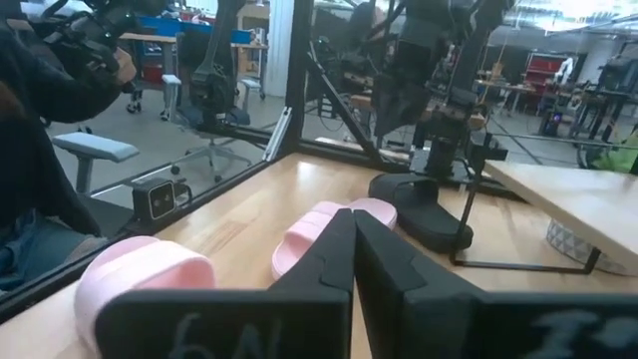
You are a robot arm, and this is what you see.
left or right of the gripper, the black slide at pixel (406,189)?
right

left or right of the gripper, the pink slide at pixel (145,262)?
left

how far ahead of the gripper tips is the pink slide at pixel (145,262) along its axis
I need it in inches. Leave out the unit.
5.2

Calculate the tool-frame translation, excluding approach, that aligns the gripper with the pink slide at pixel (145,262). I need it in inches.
left: 6.1, down: 4.1

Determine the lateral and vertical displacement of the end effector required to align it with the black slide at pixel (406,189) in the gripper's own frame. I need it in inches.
right: 5.3, down: 5.8

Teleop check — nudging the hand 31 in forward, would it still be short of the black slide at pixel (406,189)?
no

